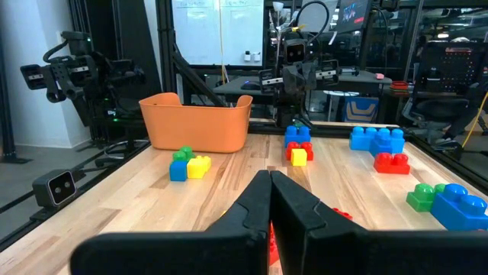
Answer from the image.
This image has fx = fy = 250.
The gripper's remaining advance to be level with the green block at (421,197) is 9.7 inches.
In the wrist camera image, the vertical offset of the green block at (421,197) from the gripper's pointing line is 7.0 inches down.
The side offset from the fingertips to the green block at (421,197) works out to 10.7 inches right.
